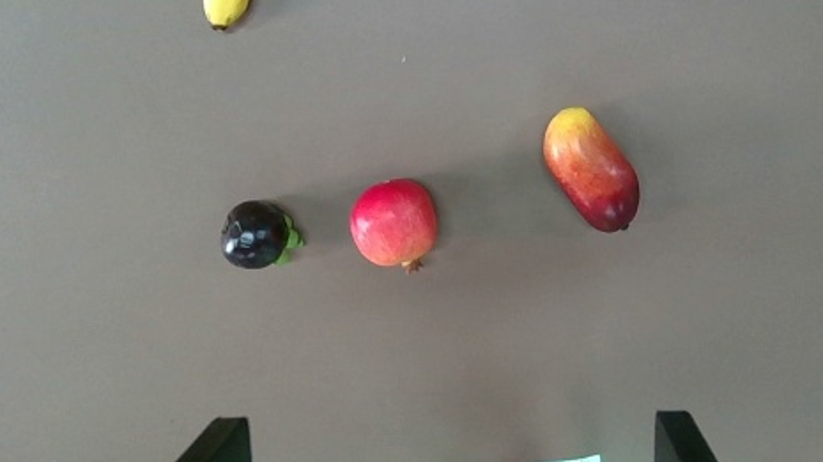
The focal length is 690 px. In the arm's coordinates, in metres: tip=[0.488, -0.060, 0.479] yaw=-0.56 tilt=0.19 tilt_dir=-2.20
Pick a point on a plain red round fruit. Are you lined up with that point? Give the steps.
Plain red round fruit: pixel (395, 215)
Spot straight below the gripper: (495, 92)
Error right in the picture: about -0.089 m
Error up in the picture: about -0.096 m
Picture right, in the arm's axes = (cos(yaw), sin(yaw)) = (cos(-0.56), sin(-0.56)) = (0.847, -0.531)
Picture up, in the arm's axes = (-sin(yaw), cos(yaw)) = (0.531, 0.847)
Move = error right * picture right + error up * picture up = -0.089 * (0.847, -0.531) + (-0.096) * (0.531, 0.847) = (-0.126, -0.034) m
Goal = tip + move = (0.488, -0.060) + (-0.126, -0.034) = (0.362, -0.094) m
Distance to move = sqrt((-0.126)^2 + (-0.034)^2) = 0.131 m
Lined up (within 0.02 m)? 0.131 >= 0.02, so no
